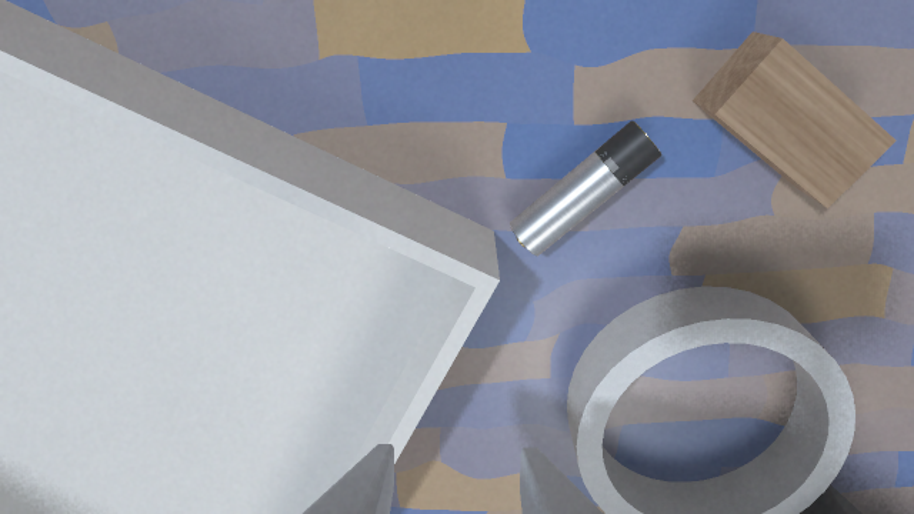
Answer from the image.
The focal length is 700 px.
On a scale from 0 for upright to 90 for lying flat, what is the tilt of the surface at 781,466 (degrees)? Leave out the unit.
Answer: 0
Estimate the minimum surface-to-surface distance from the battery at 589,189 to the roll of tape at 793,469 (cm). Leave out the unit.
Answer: 4
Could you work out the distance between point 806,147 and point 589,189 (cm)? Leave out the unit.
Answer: 6
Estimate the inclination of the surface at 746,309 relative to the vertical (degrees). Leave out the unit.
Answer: 0
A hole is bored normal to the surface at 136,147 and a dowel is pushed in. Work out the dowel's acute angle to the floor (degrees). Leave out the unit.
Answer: 90
